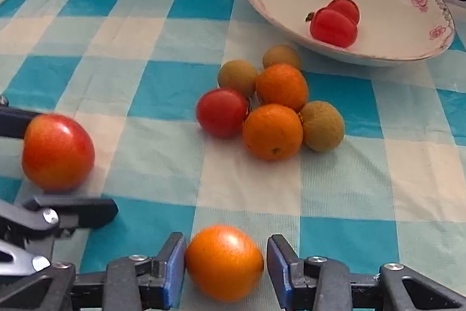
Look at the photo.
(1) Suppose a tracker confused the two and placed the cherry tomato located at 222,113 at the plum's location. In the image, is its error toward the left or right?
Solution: Left.
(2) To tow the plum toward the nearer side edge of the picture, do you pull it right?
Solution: No.
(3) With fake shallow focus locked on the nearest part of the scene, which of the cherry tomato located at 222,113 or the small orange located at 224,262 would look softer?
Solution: The cherry tomato.
